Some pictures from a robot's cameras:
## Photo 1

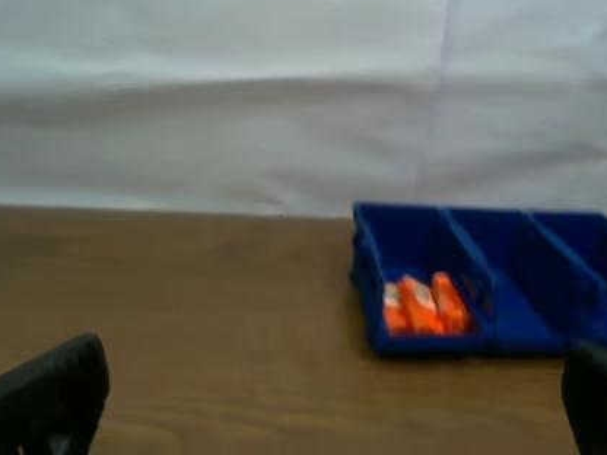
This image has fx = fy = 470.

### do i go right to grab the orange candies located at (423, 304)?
yes

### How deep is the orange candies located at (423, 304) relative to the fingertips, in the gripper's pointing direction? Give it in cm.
27.1 cm

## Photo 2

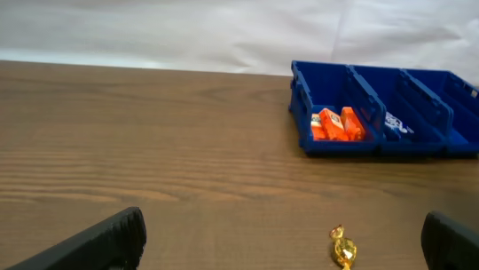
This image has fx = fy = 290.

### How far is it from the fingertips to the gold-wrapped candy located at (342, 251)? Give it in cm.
19.6 cm

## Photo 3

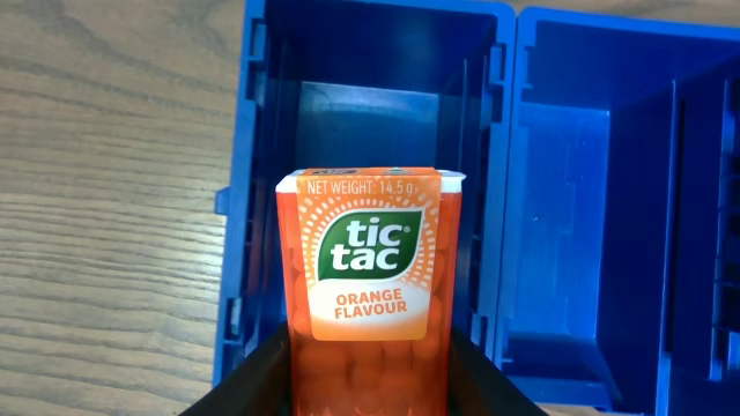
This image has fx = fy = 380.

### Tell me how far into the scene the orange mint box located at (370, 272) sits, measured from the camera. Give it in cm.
8.4 cm

